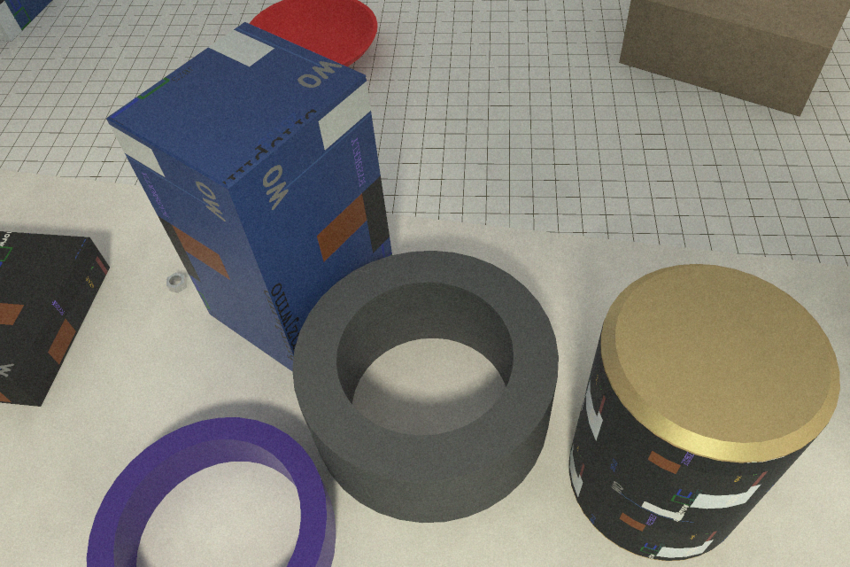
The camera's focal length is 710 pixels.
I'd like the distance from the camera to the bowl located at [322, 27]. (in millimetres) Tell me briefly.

Maybe 532 mm.

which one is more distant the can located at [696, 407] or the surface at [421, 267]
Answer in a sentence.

The surface at [421, 267] is farther.

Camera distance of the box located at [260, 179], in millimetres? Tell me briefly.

Somewhere near 260 mm.

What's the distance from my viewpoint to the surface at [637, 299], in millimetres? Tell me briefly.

Around 241 mm.

